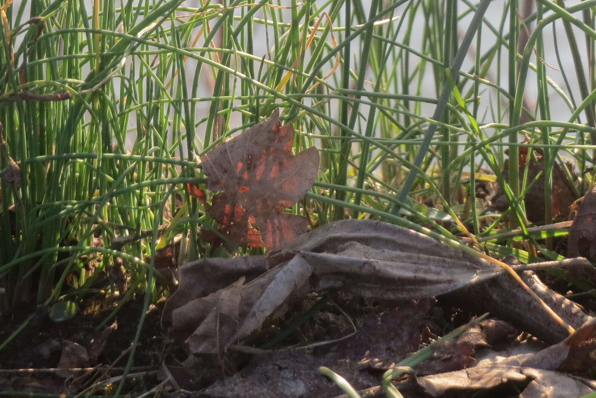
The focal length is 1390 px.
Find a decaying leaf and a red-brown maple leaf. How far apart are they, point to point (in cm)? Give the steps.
Decaying leaf: pixel (346, 268), depth ≈ 50.0 cm
Red-brown maple leaf: pixel (260, 184), depth ≈ 52.6 cm
Difference in the image plane ≈ 3.9 cm
Depth difference = 52.6 - 50.0 = 2.6 cm
Straight-line distance = √(difference in the image plane² + depth difference²) = √(3.9² + 2.6²) = 4.7 cm
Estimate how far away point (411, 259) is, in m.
0.506
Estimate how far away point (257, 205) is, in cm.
52.7
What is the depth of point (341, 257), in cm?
50.0
